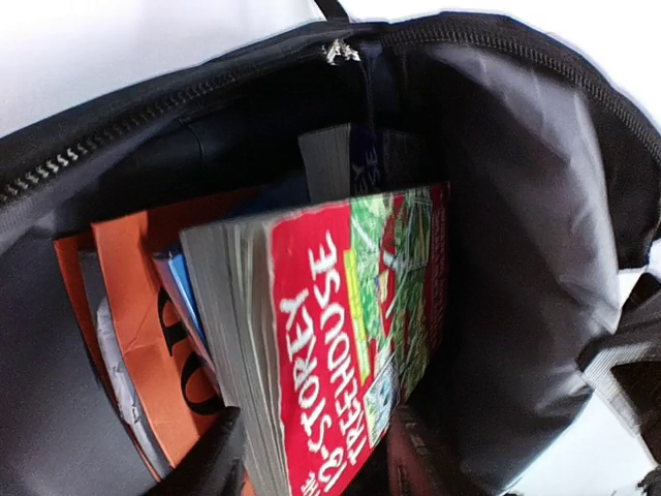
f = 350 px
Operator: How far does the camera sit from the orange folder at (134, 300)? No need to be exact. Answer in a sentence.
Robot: The depth of the orange folder at (134, 300) is 10 centimetres.
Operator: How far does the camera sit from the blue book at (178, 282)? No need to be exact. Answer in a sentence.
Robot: The depth of the blue book at (178, 282) is 10 centimetres.
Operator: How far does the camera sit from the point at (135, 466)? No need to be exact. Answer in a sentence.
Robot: The depth of the point at (135, 466) is 13 centimetres.
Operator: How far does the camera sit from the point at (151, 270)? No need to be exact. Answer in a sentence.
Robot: The depth of the point at (151, 270) is 11 centimetres.
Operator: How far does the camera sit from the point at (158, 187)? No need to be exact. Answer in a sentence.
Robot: The depth of the point at (158, 187) is 15 centimetres.
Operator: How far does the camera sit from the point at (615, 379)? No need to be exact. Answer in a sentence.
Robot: The depth of the point at (615, 379) is 10 centimetres.
